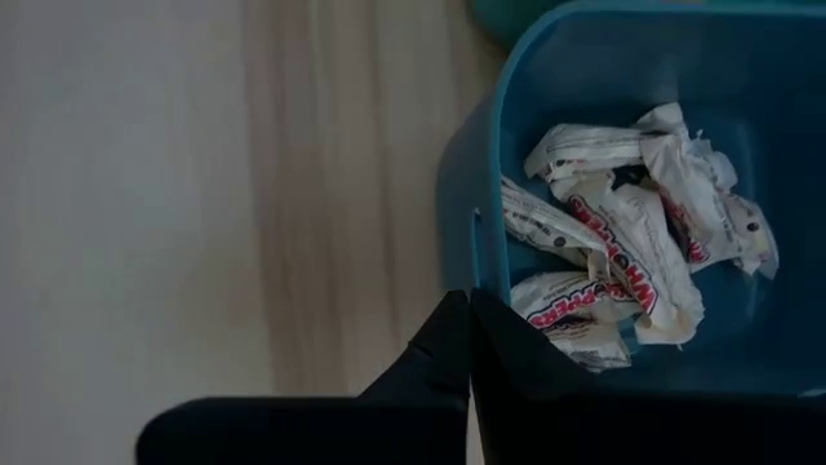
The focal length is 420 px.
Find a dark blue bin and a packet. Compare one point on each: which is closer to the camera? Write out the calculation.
Dark blue bin: at (612, 58), depth ≈ 14.0 cm
Packet: at (540, 225), depth ≈ 16.5 cm
Compare the depths: 14.0 < 16.5
Closer: dark blue bin
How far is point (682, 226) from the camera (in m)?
0.18
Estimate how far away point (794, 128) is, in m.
0.18
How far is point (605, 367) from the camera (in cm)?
17.2
